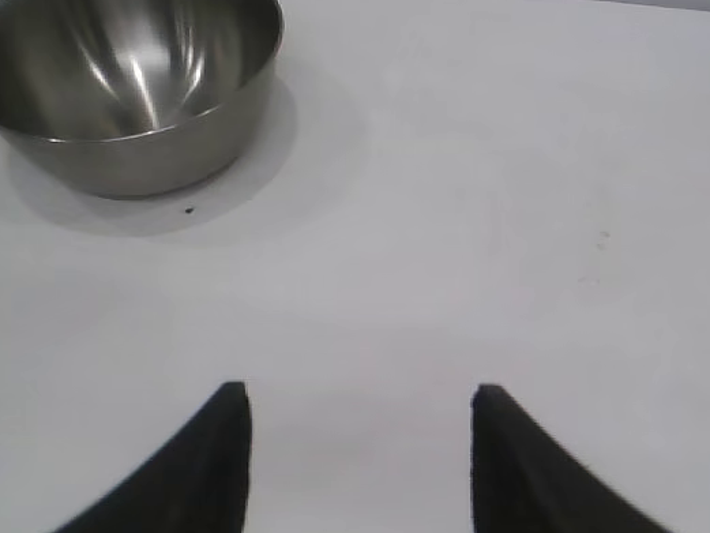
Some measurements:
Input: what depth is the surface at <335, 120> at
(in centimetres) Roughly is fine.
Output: ~50 centimetres
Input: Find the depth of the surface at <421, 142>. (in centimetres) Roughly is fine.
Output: ~48 centimetres
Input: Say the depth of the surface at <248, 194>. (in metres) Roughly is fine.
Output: ~0.45 metres
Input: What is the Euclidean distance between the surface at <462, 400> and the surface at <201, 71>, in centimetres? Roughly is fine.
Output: ~32 centimetres
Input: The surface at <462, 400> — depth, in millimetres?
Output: ~351 millimetres
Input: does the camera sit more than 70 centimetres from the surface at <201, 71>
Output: no
